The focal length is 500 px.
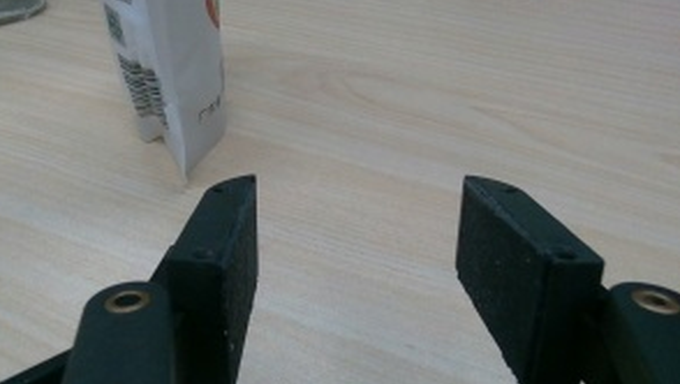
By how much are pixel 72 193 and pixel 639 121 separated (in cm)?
26.8

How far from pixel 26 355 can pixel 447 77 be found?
0.233 m

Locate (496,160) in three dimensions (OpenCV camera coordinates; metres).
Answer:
(0.069, -0.014, 0.227)

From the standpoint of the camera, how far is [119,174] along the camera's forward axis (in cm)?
19.8

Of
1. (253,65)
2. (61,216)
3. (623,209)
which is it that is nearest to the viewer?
(61,216)

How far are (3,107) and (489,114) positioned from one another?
0.234 m

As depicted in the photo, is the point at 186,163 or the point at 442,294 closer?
the point at 442,294

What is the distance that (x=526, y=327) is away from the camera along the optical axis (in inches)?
3.04

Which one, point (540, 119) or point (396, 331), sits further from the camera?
point (540, 119)

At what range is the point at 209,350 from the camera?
73mm

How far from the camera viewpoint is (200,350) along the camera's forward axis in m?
0.073

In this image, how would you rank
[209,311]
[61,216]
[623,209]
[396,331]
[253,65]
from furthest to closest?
1. [253,65]
2. [623,209]
3. [61,216]
4. [396,331]
5. [209,311]

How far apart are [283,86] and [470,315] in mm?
152

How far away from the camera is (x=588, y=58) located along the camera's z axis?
1.030ft

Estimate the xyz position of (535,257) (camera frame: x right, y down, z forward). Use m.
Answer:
(0.028, 0.010, 0.075)

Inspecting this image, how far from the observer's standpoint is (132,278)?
16.1cm

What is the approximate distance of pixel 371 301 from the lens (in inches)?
6.44

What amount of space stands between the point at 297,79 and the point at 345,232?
0.365 ft

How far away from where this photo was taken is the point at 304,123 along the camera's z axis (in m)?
0.235

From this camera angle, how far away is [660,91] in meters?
0.288

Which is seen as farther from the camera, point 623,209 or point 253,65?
point 253,65

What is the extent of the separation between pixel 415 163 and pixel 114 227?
12.4 cm

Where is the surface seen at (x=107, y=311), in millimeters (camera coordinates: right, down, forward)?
(-30, 16, 64)
